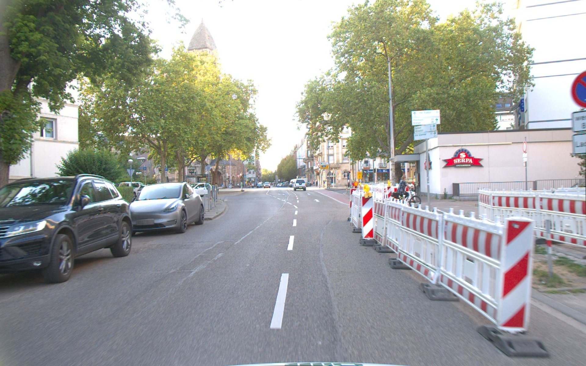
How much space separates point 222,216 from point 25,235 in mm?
16673

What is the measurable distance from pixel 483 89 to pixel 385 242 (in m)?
32.4

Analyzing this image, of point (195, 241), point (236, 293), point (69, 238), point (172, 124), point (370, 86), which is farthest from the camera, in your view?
point (172, 124)

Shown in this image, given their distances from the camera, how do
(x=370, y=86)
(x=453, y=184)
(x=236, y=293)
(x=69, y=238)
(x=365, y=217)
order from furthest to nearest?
(x=370, y=86)
(x=453, y=184)
(x=365, y=217)
(x=69, y=238)
(x=236, y=293)

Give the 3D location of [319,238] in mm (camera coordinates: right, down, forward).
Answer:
(601, 1555, 13746)

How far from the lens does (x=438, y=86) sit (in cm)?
4163

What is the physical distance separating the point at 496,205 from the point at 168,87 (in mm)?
49779

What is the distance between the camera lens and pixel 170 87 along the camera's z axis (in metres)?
54.9

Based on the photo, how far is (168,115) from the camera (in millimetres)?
53896

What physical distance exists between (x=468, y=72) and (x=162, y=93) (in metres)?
32.2

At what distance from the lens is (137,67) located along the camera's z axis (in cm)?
1655

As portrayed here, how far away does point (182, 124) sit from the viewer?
5810 cm

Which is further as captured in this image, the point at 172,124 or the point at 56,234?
the point at 172,124

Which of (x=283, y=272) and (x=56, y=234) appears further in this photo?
(x=283, y=272)

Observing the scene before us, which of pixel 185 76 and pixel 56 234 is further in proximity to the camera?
pixel 185 76

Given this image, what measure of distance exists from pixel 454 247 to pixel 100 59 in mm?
14875

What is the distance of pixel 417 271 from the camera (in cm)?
803

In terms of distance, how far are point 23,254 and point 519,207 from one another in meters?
10.7

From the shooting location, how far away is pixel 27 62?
1472 cm

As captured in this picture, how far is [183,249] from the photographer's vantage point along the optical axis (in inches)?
469

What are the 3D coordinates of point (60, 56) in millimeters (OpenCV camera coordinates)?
(-7083, -3513, 14730)

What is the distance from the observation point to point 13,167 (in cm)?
1470

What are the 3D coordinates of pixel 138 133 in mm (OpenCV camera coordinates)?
(-16246, -4581, 50301)
